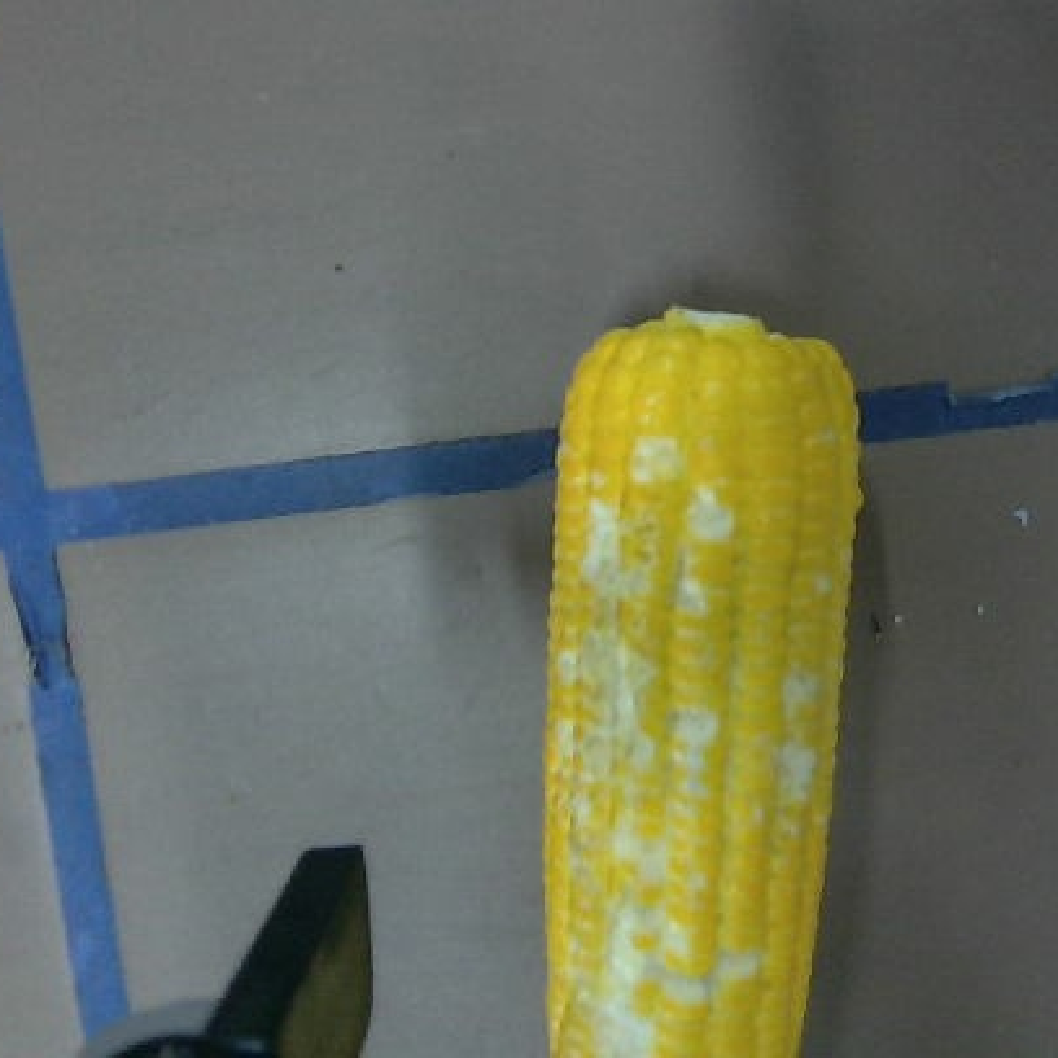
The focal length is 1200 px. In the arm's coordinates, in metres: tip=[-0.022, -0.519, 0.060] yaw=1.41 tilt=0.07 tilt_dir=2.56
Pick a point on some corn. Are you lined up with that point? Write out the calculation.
Corn: pixel (709, 499)
Where the gripper would land: (710, 809)
Error right in the picture ≈ 0.000 m
Error up in the picture ≈ 0.048 m
Picture right, in the arm's axes = (cos(yaw), sin(yaw)) = (cos(1.41), sin(1.41)) = (0.160, 0.987)
Picture up, in the arm's axes = (-sin(yaw), cos(yaw)) = (-0.987, 0.160)
Move = error right * picture right + error up * picture up = 0.000 * (0.160, 0.987) + 0.048 * (-0.987, 0.160) = (-0.047, 0.008) m
Goal = tip + move = (-0.022, -0.519) + (-0.047, 0.008) = (-0.069, -0.511) m
Length of the move = sqrt((-0.047)^2 + 0.008^2) = 0.048 m
Lined up (within 0.02 m)? 0.048 >= 0.02, so no
